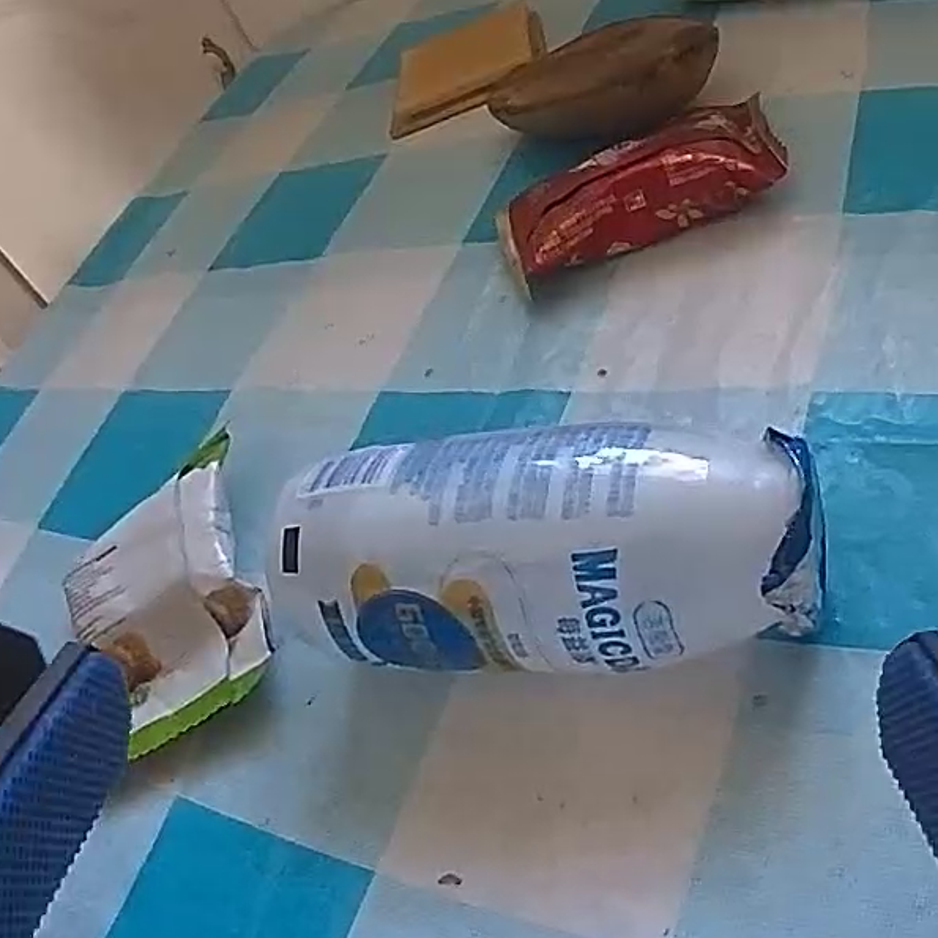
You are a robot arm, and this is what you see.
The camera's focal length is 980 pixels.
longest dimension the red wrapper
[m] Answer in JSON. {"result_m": 0.076}
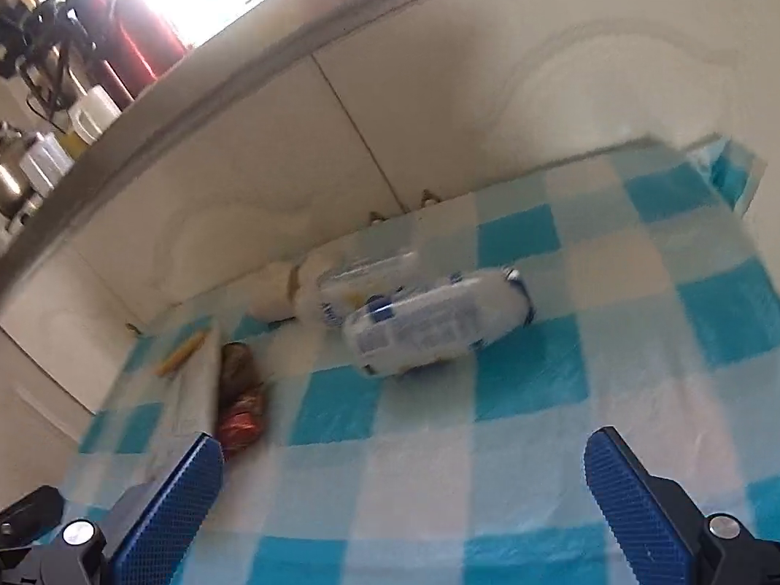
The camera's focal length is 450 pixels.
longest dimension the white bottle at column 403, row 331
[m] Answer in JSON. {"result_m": 0.093}
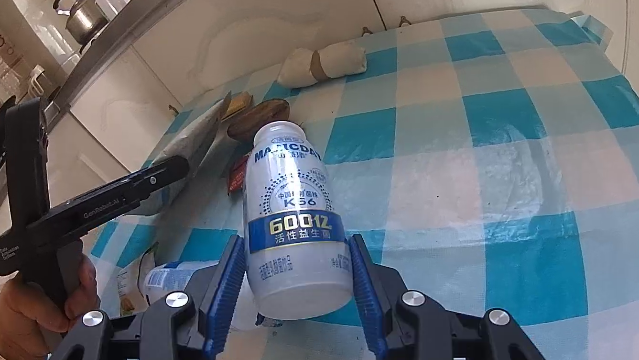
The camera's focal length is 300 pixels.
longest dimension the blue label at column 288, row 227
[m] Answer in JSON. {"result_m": 0.036}
